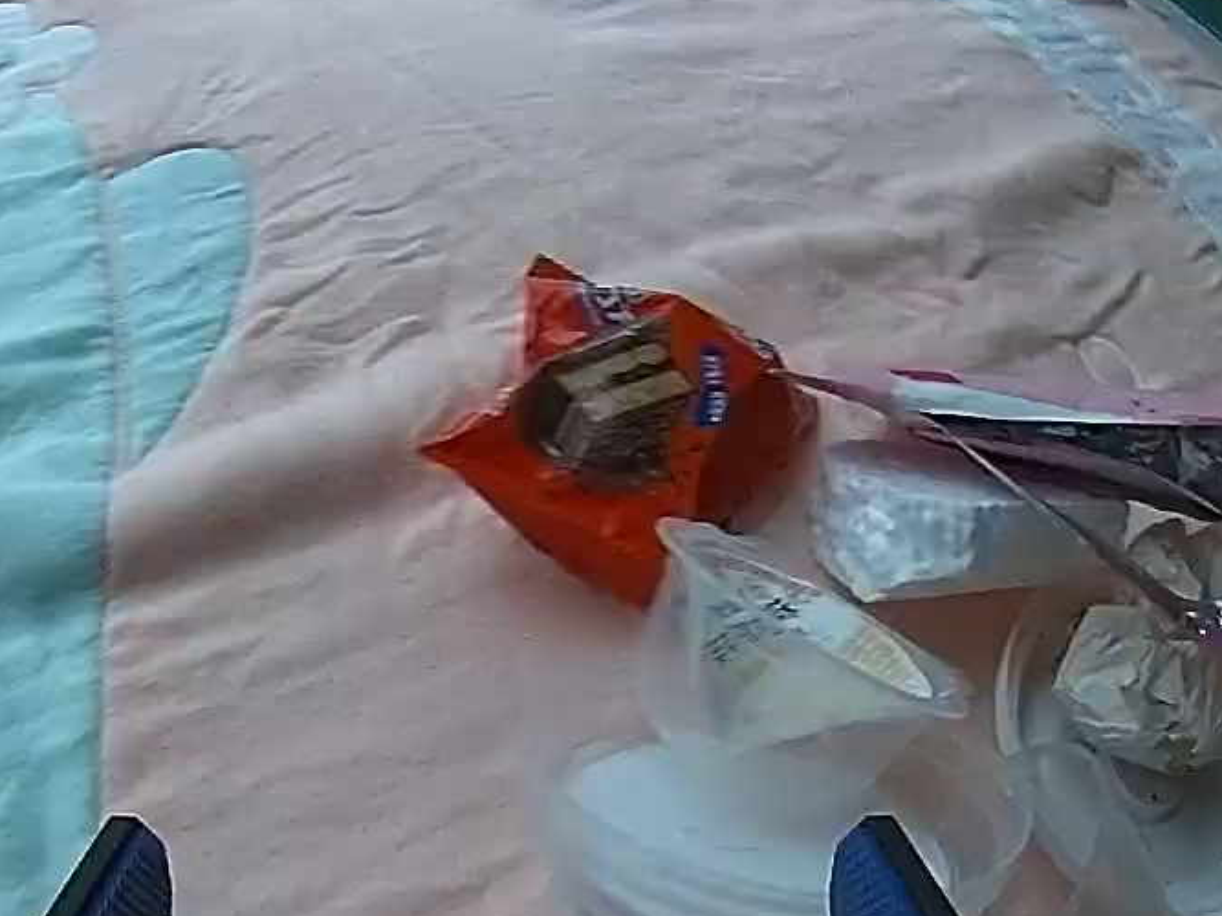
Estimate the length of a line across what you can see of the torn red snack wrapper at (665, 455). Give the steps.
Real size ≈ 6.5 cm
Opposite edges: (524, 372), (754, 508)
Size in the image = √((754 - 524)² + (508 - 372)²) = 267 px
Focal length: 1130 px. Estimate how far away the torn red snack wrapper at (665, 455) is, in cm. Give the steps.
Depth = focal length · real size / size in the image = 1130 · 6.5 / 267 = 27.5 cm
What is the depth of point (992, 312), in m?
0.336
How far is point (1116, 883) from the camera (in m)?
0.222
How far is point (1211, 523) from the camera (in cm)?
21.6
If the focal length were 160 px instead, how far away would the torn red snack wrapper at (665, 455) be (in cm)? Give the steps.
Depth = focal length · real size / size in the image = 160 · 6.5 / 267 = 3.9 cm
